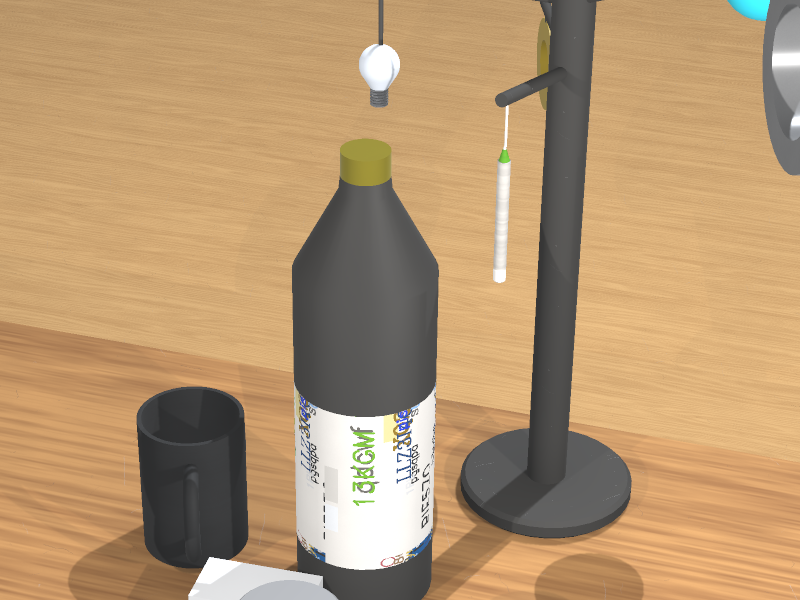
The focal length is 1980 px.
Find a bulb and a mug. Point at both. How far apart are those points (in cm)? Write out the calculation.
Bulb: pixel (379, 72), depth ~ 123.7 cm
Mug: pixel (193, 475), depth ~ 125.0 cm
Gap across the image ~ 27.9 cm
Depth gap = 125.0 - 123.7 = 1.3 cm
Straight-line distance = sqrt(gap across the image**2 + depth gap**2) = sqrt(27.9**2 + 1.3**2) = 27.9 cm
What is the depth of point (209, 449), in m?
1.26
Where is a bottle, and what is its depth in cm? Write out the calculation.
Pixel: (365, 388)
Edge pixels: (294, 369), (435, 369)
Apparent size = 435 - 294 = 141 px
True size ~ 8.5 cm
Depth = focal length * true size / apparent size = 1980 * 8.5 / 141 = 119.4 cm
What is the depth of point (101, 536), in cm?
133.4
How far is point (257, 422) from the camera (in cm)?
145.5
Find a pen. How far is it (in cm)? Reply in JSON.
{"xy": [501, 217], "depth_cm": 118.9}
